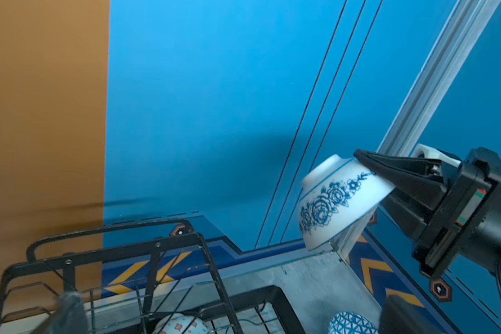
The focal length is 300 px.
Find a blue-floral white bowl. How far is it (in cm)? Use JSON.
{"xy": [343, 189], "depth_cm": 27.3}
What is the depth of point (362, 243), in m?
0.78
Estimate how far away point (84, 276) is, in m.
0.52
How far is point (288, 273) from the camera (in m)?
0.68
